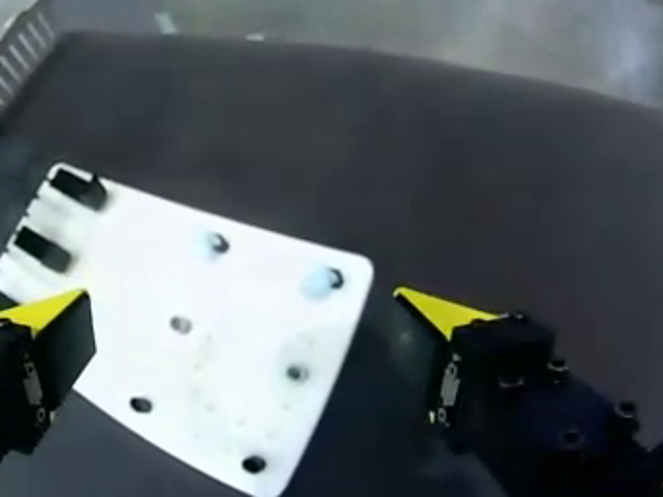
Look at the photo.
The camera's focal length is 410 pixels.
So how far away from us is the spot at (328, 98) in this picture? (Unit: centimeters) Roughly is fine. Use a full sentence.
The depth of the spot at (328, 98) is 31 centimeters.
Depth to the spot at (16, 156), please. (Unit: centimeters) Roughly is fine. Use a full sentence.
In camera coordinates, the spot at (16, 156) has a depth of 34 centimeters.
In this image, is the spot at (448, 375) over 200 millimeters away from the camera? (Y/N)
N
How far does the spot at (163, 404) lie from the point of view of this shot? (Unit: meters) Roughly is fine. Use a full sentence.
In camera coordinates, the spot at (163, 404) has a depth of 0.23 meters.
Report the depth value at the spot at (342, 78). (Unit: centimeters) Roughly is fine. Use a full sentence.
Along the camera's viewing axis, the spot at (342, 78) is 32 centimeters out.
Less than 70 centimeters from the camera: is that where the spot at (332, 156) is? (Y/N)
Y
